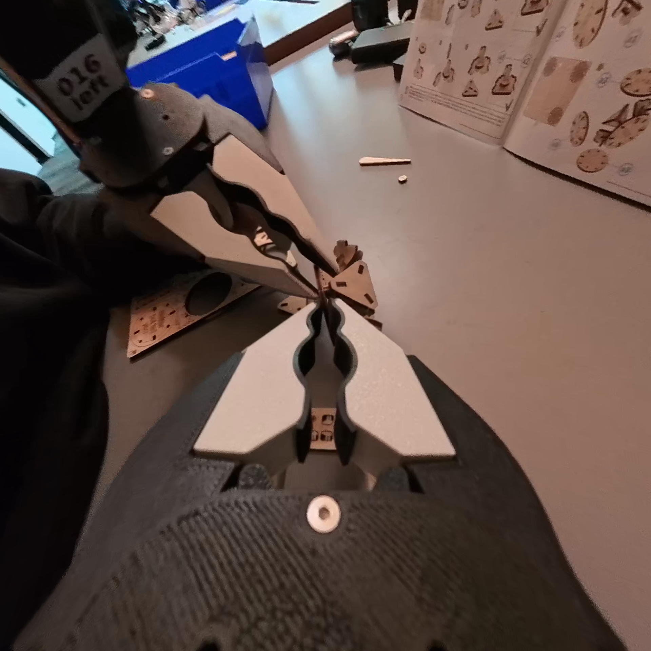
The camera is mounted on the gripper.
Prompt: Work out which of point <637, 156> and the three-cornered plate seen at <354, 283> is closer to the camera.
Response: three-cornered plate seen at <354, 283>

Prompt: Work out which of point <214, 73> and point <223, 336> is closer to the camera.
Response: point <223, 336>

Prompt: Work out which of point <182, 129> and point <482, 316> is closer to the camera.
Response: point <182, 129>

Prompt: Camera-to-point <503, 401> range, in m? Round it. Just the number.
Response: 0.15

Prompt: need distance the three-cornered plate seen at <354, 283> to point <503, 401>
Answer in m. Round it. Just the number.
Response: 0.11

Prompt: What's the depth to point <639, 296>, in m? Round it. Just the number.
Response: 0.16

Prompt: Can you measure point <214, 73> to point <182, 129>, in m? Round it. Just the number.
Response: 0.34

